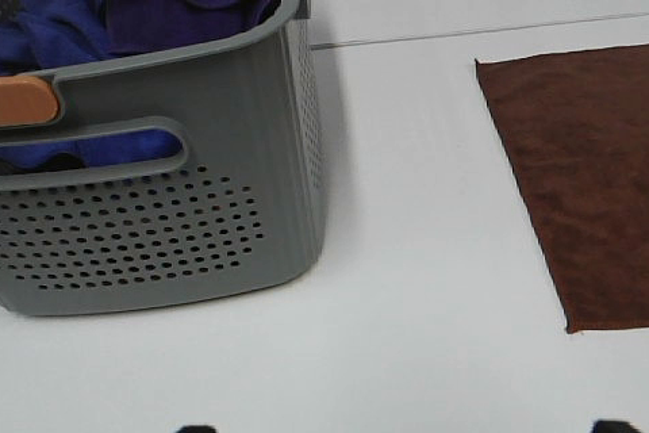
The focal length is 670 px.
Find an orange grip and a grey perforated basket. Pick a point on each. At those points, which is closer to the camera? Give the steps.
Orange grip: at (19, 100), depth ~ 31.4 cm
Grey perforated basket: at (218, 219), depth ~ 41.1 cm
Comparison: 31.4 < 41.1
Closer to the camera: orange grip
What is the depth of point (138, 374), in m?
0.44
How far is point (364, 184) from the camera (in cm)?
55.2
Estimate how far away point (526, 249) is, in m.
0.50
